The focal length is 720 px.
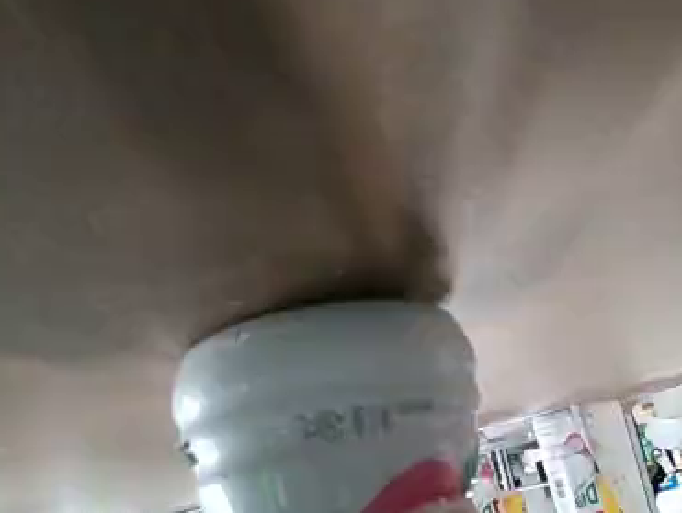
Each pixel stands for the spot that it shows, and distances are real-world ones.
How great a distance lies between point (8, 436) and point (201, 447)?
10.3 centimetres

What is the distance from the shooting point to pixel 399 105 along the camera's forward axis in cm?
6.9

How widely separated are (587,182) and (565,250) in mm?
34

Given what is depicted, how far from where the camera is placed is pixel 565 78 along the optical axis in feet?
0.230

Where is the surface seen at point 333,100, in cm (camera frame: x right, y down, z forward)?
(0.0, -1.4, 6.6)

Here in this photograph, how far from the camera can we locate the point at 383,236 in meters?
0.104

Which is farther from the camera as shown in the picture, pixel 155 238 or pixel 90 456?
pixel 90 456

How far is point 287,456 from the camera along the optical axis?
0.112 m

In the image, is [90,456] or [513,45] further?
[90,456]

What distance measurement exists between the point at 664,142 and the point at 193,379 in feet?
0.272

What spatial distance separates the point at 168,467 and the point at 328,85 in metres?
0.401

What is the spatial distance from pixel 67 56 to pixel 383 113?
0.028 m

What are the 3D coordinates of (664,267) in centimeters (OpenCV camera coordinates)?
(7.7, 0.2, 16.4)

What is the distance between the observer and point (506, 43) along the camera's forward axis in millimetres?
63

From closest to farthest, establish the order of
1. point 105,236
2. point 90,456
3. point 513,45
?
point 513,45 < point 105,236 < point 90,456

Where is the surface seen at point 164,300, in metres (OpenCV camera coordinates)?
(-0.027, 0.007, 0.112)

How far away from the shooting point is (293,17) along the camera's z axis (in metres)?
0.055

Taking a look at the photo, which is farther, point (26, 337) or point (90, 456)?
point (90, 456)

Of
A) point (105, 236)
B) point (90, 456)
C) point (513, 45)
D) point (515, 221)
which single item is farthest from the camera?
point (90, 456)

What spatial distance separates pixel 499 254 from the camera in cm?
12.4

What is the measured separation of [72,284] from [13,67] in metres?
0.047

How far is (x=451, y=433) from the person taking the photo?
4.68 inches

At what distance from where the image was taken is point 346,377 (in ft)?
0.373
